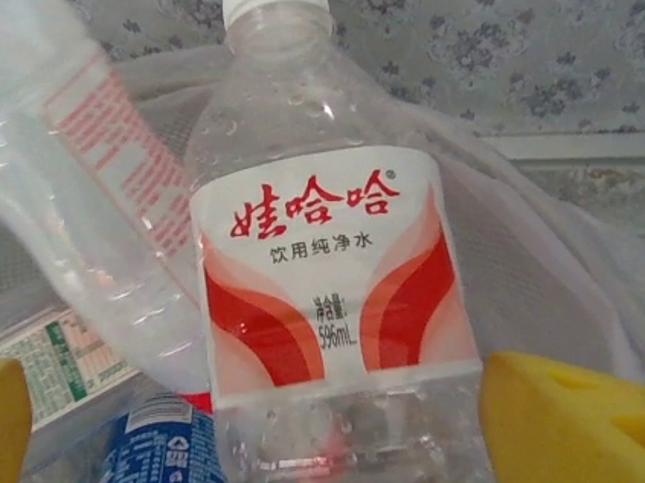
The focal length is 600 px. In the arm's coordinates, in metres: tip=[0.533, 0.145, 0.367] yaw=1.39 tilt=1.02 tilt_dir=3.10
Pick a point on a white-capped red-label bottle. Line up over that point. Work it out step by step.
White-capped red-label bottle: pixel (327, 282)
Where the gripper would land: (289, 415)
Offset right in the picture ≈ 0.010 m
Offset up in the picture ≈ 0.023 m
Picture right, in the arm's axes = (cos(yaw), sin(yaw)) = (cos(1.39), sin(1.39)) = (0.180, 0.984)
Picture up, in the arm's axes = (-sin(yaw), cos(yaw)) = (-0.984, 0.180)
Move = offset right × picture right + offset up × picture up = 0.010 × (0.180, 0.984) + 0.023 × (-0.984, 0.180) = (-0.021, 0.014) m
Target = tip + move = (0.533, 0.145) + (-0.021, 0.014) = (0.512, 0.159) m
Length of the move = √((-0.021)² + 0.014²) = 0.025 m
Already lined up (within 0.02 m)? 0.025 ≥ 0.02, so no
